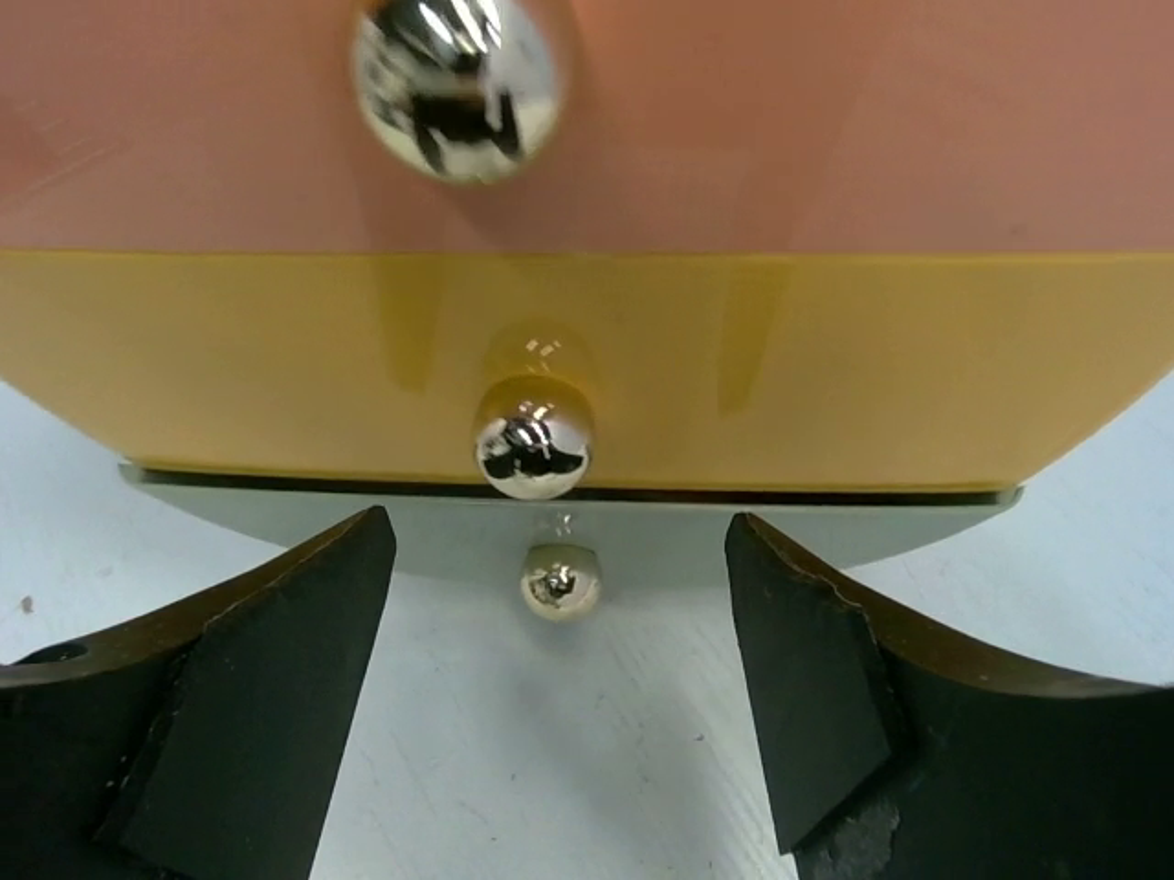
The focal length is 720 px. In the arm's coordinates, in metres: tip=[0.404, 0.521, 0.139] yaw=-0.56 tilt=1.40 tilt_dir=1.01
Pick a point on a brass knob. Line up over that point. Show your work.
Brass knob: at (463, 81)
Going straight down, the gripper lands at: (557, 530)
Error right in the image: about -0.001 m
Error up in the image: about 0.006 m
Image right, in the arm's axes = (cos(yaw), sin(yaw)) = (cos(-0.56), sin(-0.56)) = (0.847, -0.531)
Image up, in the arm's axes = (-sin(yaw), cos(yaw)) = (0.531, 0.847)
Move = error right * image right + error up * image up = -0.001 * (0.847, -0.531) + 0.006 * (0.531, 0.847) = (0.002, 0.006) m
Target = tip + move = (0.404, 0.521) + (0.002, 0.006) = (0.406, 0.527) m
Distance to move = sqrt(0.002^2 + 0.006^2) = 0.006 m
Lined up to begin with (within 0.02 m)? 0.006 < 0.02, so yes
